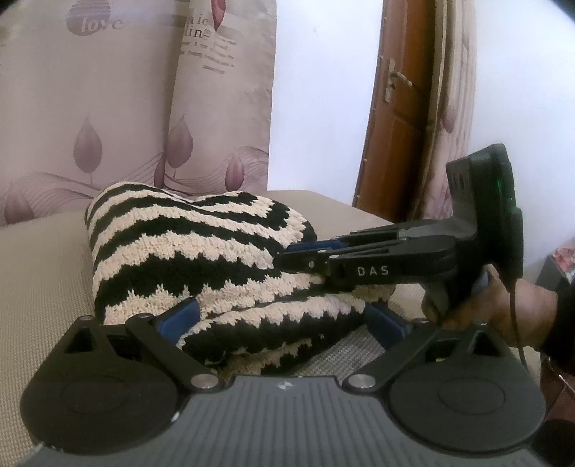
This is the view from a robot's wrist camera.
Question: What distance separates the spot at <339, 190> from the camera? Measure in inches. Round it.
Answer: ~32 in.

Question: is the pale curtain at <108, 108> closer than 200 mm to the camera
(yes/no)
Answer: No.

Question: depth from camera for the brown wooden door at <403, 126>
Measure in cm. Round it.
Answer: ~93 cm.

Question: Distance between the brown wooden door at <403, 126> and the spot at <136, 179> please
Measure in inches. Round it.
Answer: ~38 in.

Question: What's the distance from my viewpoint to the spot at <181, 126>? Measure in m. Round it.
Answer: ~0.40 m.

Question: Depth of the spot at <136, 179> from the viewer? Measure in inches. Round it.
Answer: ~16 in.

